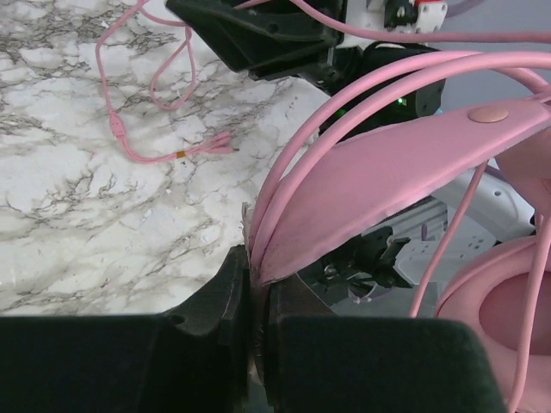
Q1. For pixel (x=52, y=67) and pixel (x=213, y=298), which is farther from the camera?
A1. Of pixel (x=52, y=67) and pixel (x=213, y=298), the camera is farther from pixel (x=52, y=67).

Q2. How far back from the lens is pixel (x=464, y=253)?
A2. As far as I can tell, pixel (x=464, y=253) is 17.0 inches from the camera.

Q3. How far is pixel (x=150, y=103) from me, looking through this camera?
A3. In camera coordinates, pixel (x=150, y=103) has a depth of 18.0 inches.

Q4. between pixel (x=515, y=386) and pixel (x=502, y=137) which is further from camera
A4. Given pixel (x=515, y=386) and pixel (x=502, y=137), the farther one from the lens is pixel (x=515, y=386).

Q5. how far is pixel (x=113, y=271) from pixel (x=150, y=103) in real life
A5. The distance of pixel (x=150, y=103) from pixel (x=113, y=271) is about 9.3 inches.

